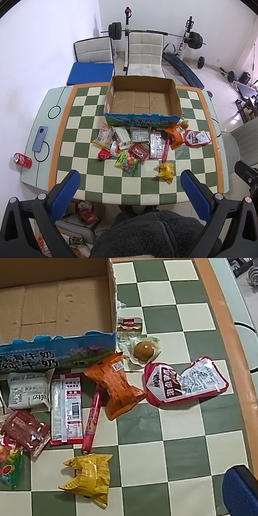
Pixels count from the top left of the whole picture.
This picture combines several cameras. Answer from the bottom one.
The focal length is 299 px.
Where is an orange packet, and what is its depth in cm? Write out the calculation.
Position in the image: (118, 385)
Endpoints: (100, 361), (129, 410)
Apparent size = sqrt((129 - 100)^2 + (410 - 361)^2) = 57 px
Real size ≈ 10.6 cm
Depth = focal length * real size / apparent size = 299 * 10.6 / 57 = 55.6 cm
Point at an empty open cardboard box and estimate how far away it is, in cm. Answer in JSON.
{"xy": [33, 305], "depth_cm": 65.7}
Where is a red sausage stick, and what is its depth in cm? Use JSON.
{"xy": [91, 419], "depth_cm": 53.9}
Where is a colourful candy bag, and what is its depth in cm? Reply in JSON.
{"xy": [1, 457], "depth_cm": 51.9}
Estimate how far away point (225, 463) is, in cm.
48.6
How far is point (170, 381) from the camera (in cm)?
55.0
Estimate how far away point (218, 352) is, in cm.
57.8
